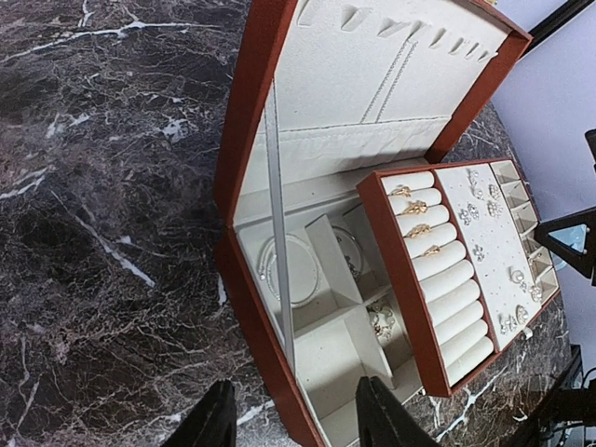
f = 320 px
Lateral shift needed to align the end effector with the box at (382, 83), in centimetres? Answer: Right: 6 centimeters
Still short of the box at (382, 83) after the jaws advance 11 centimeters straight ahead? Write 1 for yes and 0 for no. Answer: 1
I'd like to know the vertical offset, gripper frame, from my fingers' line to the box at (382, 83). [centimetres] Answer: Up: 9 centimeters
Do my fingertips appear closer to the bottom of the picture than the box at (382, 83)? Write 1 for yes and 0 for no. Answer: 1
